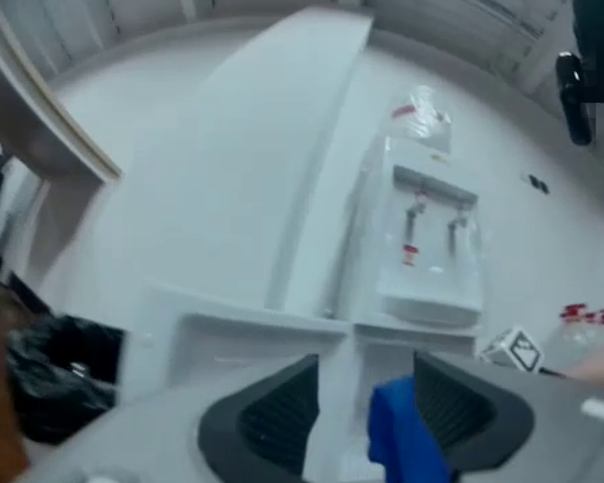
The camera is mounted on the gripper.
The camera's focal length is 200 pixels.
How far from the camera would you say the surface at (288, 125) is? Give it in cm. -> 54.5 cm.
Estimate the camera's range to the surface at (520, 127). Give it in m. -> I'd estimate 0.982 m.
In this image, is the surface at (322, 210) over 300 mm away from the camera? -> Yes
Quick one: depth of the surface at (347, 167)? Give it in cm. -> It's about 77.1 cm away.
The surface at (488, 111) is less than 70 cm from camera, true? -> No
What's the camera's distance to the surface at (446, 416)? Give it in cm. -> Depth: 4.9 cm.
